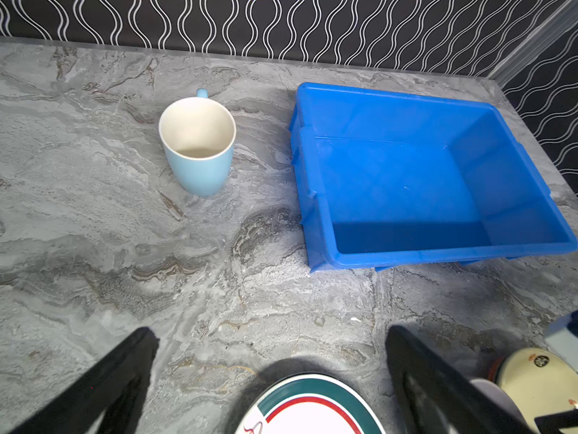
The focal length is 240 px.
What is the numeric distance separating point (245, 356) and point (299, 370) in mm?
66

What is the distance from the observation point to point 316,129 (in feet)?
1.35

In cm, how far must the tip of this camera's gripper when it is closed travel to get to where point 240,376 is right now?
22.1

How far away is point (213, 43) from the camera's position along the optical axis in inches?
18.31

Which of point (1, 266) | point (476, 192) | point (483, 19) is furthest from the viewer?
point (483, 19)

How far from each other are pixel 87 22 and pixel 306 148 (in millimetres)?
453

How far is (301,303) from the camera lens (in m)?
0.32

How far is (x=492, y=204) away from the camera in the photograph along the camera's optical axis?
435 millimetres

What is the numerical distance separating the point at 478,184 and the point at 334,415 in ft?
1.38

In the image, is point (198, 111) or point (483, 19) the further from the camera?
point (483, 19)

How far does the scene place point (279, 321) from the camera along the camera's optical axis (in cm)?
30.9

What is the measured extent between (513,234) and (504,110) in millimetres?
402

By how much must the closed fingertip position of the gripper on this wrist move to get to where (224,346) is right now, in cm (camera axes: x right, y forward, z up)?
(-6.7, 18.6, -9.2)

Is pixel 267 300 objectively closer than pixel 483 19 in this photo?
Yes

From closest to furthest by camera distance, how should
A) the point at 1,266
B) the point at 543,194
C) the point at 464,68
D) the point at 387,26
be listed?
the point at 1,266
the point at 543,194
the point at 387,26
the point at 464,68

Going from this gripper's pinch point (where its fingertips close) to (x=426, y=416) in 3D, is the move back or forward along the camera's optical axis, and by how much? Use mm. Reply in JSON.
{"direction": "back", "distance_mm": 22}

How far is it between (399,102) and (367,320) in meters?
0.31

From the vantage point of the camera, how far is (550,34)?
60.6 cm

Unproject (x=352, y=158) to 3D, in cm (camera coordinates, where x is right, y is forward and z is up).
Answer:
(10.9, 43.4, 9.8)

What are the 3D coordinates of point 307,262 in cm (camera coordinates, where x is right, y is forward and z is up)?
(2.3, 34.7, -5.7)

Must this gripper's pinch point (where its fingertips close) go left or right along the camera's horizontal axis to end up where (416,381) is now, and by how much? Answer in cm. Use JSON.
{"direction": "right", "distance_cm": 4.3}

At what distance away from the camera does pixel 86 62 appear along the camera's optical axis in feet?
1.21

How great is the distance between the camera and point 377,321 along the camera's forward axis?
13.52 inches

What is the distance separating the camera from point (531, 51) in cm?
64.1

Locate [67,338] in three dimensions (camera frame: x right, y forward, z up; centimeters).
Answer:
(-23.2, 24.4, -11.9)

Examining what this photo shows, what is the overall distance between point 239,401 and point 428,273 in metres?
0.31
